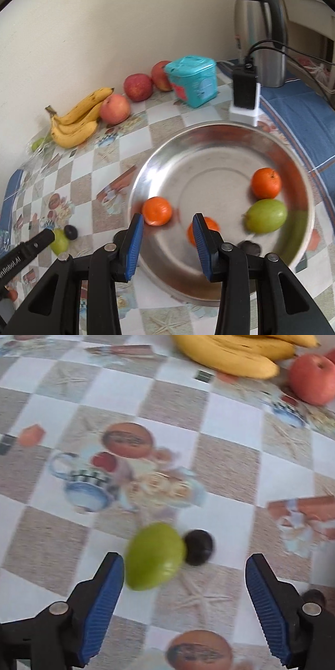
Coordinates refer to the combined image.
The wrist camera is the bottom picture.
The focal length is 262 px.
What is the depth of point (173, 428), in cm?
25.7
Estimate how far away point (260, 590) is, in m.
0.09
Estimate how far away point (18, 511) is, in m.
0.20
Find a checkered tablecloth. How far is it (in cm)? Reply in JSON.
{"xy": [220, 461], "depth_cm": 24.8}
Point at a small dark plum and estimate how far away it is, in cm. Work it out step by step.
Pixel: (199, 546)
Opposite edges: (197, 529), (201, 565)
Size in pixels = sqrt((201 - 197)^2 + (565 - 529)^2) = 36 px
Real size: about 2.8 cm
Depth = focal length * real size / size in pixels = 262 * 2.8 / 36 = 20.4 cm
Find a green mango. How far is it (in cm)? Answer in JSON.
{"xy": [154, 561], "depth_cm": 16.9}
